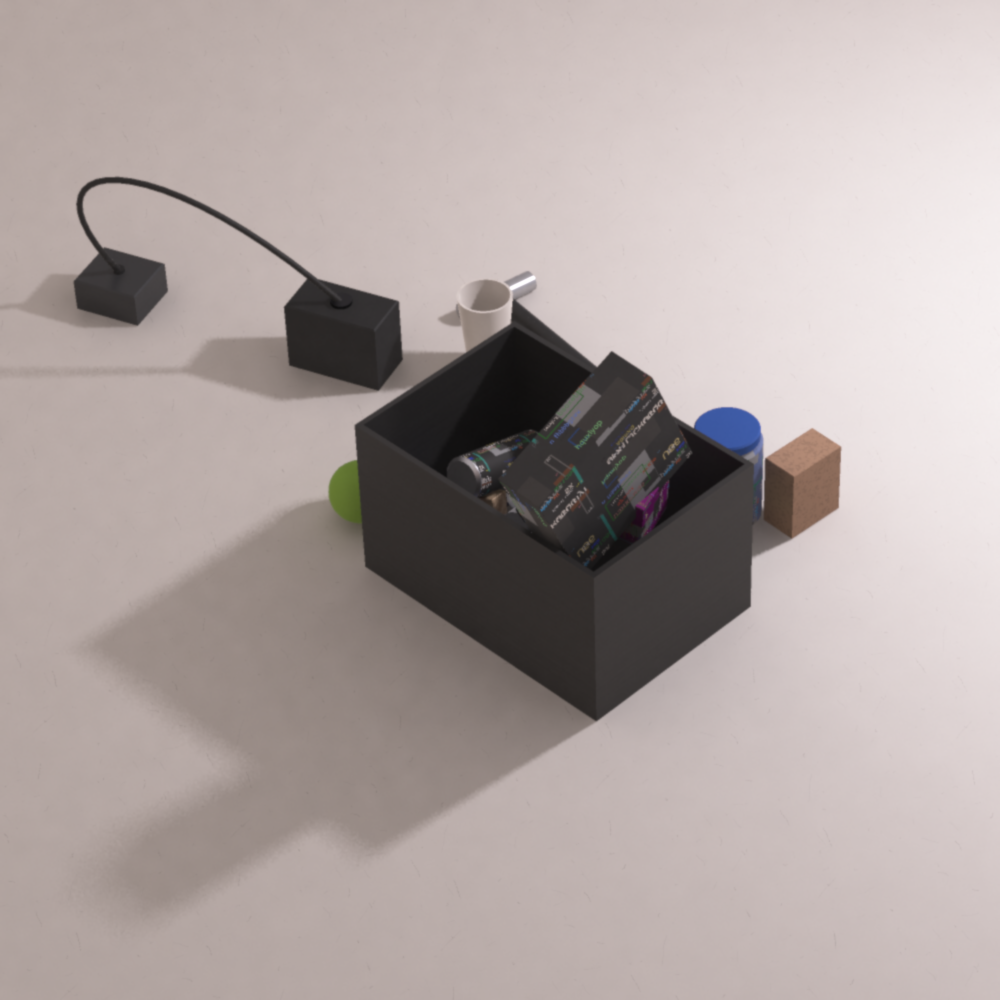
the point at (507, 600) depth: 3.99 m.
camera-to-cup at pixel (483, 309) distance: 4.44 m.
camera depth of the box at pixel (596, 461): 3.83 m.
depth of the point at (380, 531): 4.12 m.
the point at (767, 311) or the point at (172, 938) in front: The point at (172, 938).
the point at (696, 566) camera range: 3.98 m.
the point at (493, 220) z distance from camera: 4.69 m.
